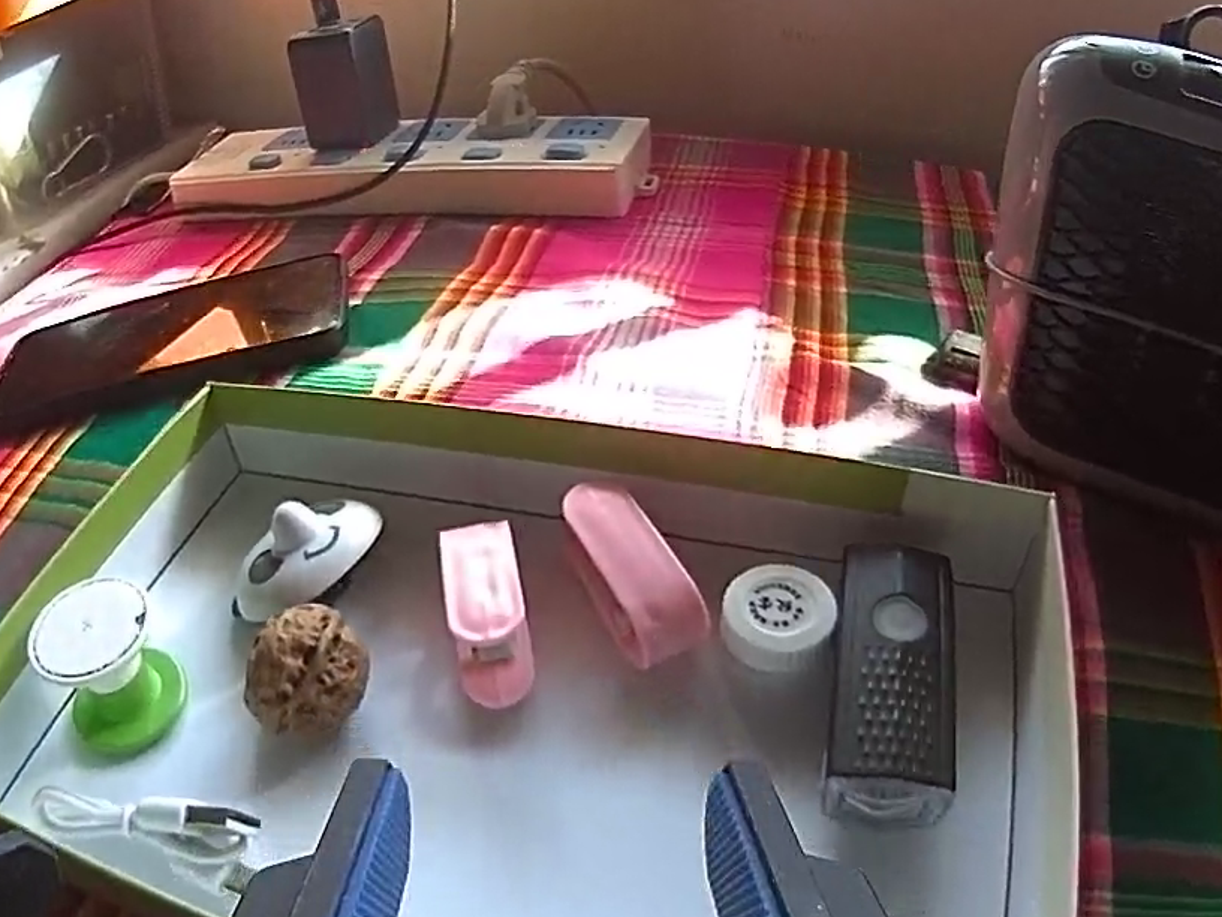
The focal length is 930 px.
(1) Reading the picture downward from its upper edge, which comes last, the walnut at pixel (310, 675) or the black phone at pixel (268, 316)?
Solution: the walnut
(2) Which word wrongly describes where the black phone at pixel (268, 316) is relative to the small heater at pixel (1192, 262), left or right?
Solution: right
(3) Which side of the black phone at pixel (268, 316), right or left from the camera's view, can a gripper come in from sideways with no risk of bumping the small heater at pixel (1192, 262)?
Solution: left
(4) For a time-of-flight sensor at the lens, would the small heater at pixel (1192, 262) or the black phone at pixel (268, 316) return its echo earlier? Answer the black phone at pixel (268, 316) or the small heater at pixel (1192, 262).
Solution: the small heater
